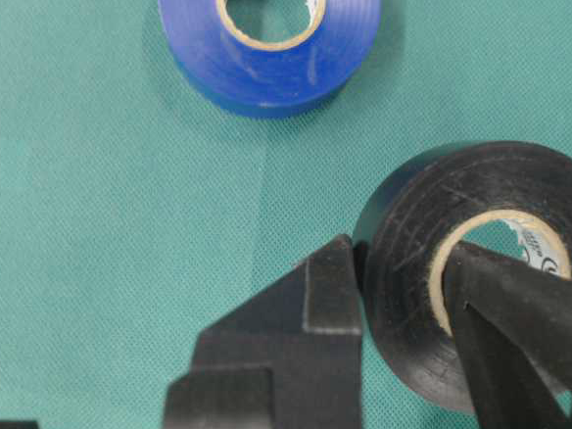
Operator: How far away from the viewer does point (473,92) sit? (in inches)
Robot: 9.3
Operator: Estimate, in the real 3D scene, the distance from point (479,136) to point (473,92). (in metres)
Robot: 0.016
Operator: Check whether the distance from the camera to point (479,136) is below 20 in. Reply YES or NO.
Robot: YES
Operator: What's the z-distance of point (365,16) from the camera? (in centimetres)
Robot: 21.2
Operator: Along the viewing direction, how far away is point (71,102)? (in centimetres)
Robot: 22.0
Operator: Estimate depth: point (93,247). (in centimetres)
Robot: 21.7
